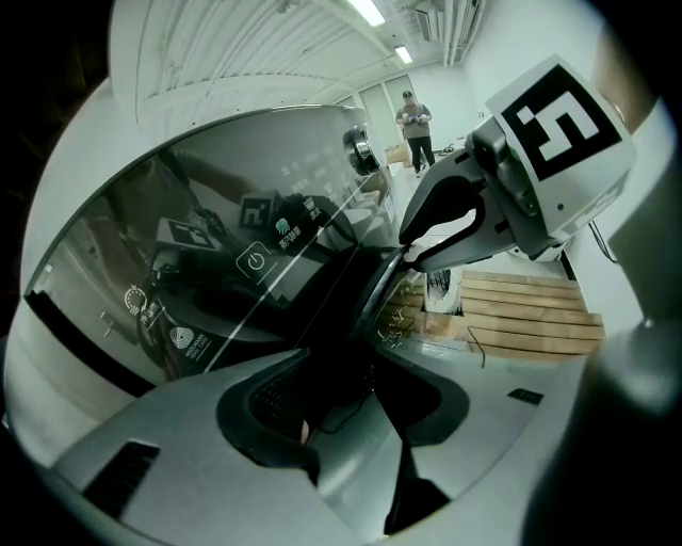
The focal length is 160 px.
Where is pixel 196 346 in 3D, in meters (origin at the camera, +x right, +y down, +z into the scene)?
(-0.072, 0.037, 0.061)

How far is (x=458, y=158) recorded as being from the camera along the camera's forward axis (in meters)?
0.11

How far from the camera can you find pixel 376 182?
0.677 ft

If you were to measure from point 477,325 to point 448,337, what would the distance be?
0.32 metres

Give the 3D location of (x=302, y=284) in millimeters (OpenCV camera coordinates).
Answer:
(-28, 9, 115)

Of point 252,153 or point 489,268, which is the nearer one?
point 252,153

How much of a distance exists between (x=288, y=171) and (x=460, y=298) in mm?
1414

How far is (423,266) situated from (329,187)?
0.389 feet

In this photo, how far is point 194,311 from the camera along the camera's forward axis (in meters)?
0.06

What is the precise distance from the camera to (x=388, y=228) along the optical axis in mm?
237

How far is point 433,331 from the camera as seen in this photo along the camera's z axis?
0.84 m

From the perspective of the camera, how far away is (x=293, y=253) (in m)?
0.11

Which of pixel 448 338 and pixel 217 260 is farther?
pixel 448 338

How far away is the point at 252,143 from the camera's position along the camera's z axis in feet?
0.25

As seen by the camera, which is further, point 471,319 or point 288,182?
point 471,319

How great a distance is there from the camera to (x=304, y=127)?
10.6 cm

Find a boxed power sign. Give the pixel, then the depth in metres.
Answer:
(253,260), 0.086 metres

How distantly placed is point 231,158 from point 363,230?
14.3 centimetres
